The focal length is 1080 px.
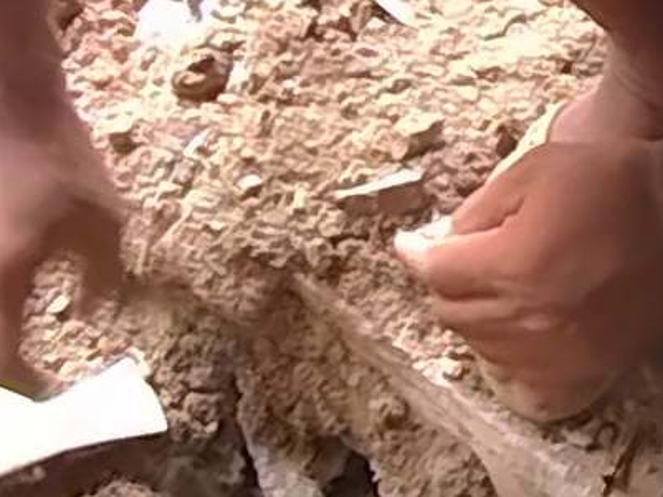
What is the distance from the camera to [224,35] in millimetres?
638

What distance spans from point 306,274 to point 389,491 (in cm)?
12.4

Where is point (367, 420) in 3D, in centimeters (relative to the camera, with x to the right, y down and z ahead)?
(2.0, 9.2, 58.1)

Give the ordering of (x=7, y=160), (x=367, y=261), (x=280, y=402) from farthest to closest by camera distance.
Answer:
1. (x=280, y=402)
2. (x=367, y=261)
3. (x=7, y=160)

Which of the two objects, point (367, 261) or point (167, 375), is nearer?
point (367, 261)

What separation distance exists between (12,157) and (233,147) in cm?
14.0

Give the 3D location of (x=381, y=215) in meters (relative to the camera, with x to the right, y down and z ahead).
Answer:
(0.026, -0.016, 0.543)

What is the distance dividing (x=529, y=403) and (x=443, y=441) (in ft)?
0.26

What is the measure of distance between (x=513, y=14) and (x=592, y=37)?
0.156ft

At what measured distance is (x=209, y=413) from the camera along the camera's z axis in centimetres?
63.1

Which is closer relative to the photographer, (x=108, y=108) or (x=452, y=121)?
(x=452, y=121)

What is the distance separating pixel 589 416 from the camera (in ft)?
1.56

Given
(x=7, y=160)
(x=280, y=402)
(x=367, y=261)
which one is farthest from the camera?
(x=280, y=402)

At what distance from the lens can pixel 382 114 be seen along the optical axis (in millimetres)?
566

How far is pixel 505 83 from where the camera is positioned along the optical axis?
1.852 feet

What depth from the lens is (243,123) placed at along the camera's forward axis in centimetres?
60.7

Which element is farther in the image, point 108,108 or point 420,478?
point 108,108

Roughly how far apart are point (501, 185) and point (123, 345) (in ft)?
0.94

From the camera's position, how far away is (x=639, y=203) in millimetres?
408

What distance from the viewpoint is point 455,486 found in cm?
53.7

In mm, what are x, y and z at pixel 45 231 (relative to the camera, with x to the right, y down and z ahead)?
(-123, -7, 503)

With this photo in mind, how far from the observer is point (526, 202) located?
42.3 cm

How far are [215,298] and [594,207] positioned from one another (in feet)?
0.82
